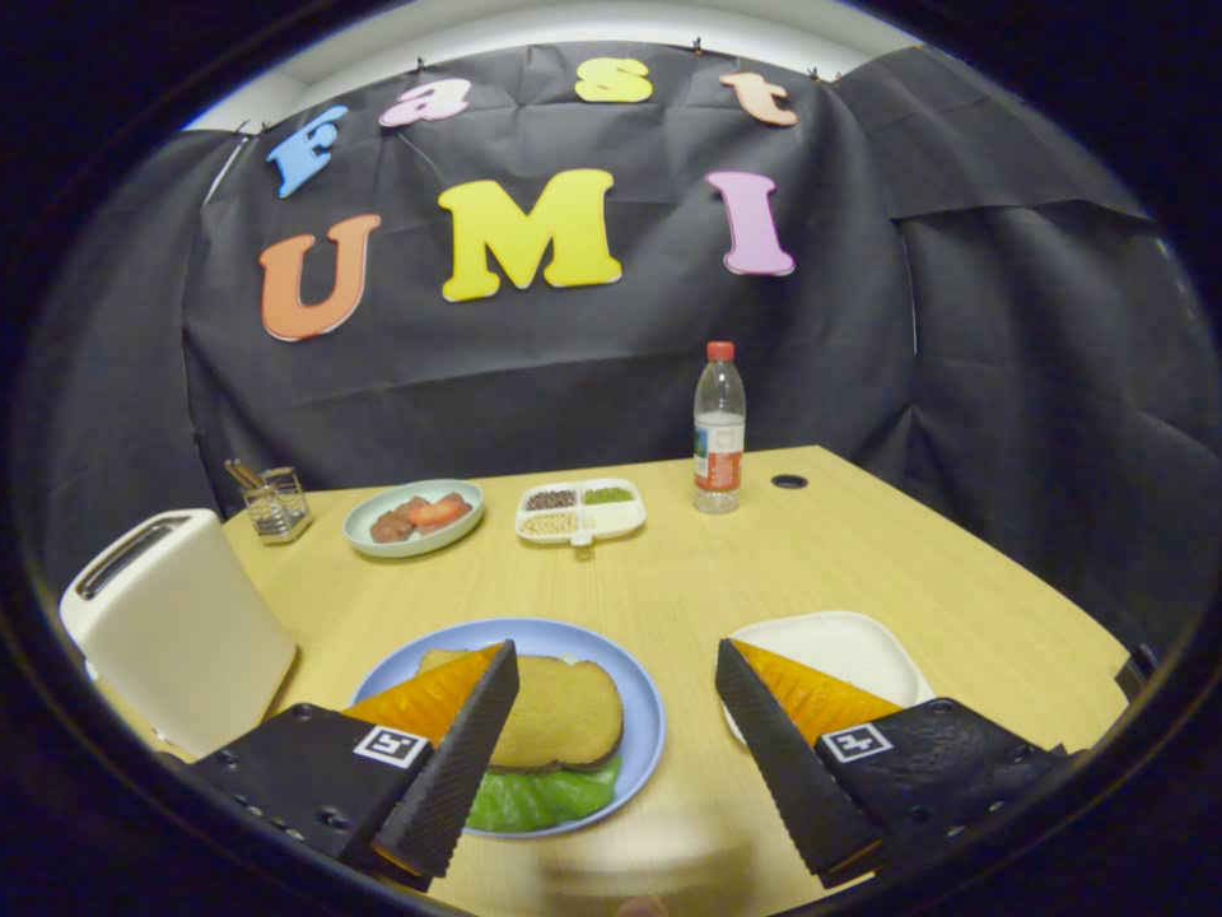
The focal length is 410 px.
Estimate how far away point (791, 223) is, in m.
0.707
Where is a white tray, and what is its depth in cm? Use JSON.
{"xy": [602, 520], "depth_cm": 49.9}
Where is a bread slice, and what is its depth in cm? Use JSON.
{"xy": [563, 727], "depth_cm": 17.6}
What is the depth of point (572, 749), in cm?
16.2
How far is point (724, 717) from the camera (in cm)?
21.9
